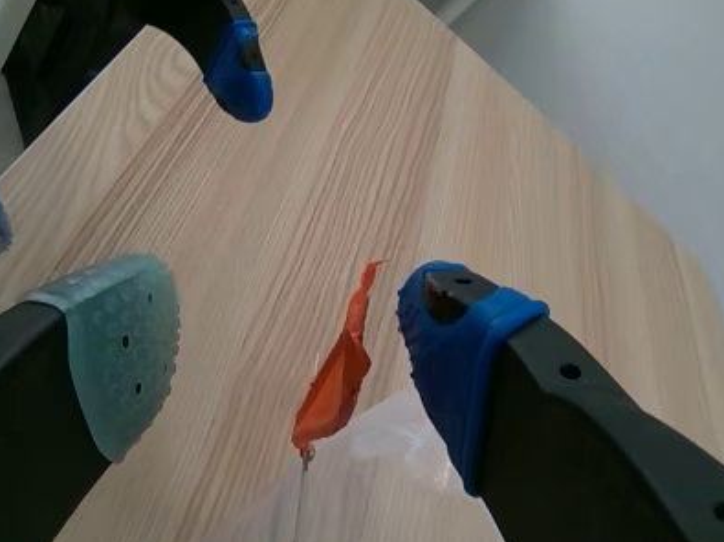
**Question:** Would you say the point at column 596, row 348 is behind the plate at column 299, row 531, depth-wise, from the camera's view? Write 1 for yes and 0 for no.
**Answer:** 1

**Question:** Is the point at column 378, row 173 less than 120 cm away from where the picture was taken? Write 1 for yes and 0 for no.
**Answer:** 1

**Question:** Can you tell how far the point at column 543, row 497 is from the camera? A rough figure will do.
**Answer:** 7 cm

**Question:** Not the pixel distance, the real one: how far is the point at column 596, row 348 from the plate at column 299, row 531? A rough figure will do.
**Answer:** 32 cm

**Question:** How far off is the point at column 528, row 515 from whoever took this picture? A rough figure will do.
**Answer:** 8 cm

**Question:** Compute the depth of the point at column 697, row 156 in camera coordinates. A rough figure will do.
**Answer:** 100 cm

